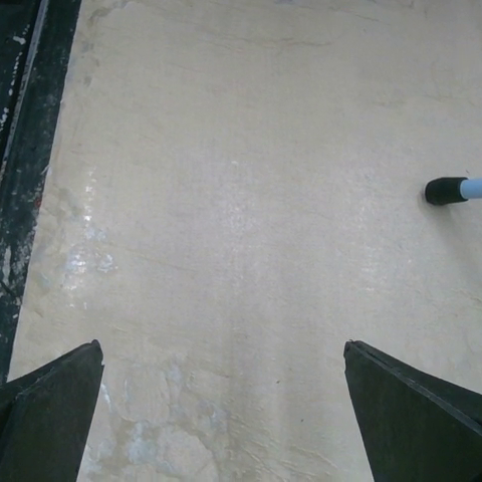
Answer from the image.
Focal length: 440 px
the black round-base pole lateral offset: Right by 0.153 m
tool tip to the black round-base pole along axis: 0.163 m
